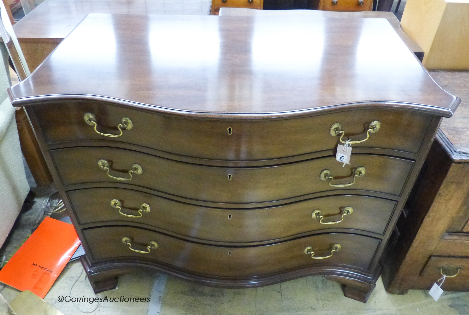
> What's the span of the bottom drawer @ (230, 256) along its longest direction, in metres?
0.85
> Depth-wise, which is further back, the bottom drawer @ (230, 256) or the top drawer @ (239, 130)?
bottom drawer
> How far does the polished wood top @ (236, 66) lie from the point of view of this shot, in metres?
1.21
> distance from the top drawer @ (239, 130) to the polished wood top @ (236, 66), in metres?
0.20
